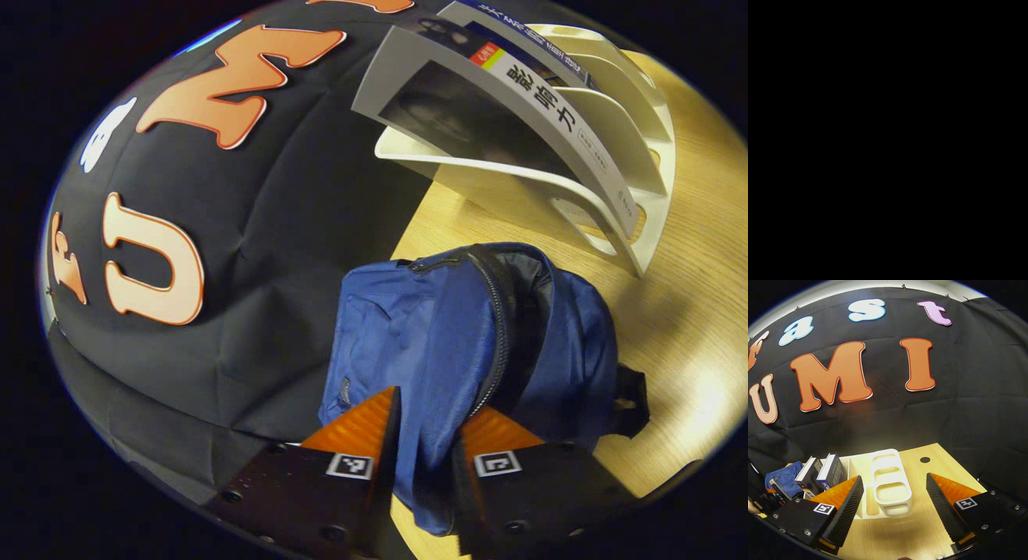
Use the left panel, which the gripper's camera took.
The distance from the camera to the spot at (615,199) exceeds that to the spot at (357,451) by 2.8 cm.
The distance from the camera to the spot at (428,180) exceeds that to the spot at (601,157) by 42.7 cm.
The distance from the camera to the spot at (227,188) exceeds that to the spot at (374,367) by 9.2 cm.
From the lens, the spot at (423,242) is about 46.3 cm away.
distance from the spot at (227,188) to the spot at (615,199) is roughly 52.7 cm
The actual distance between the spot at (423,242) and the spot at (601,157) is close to 37.9 cm.
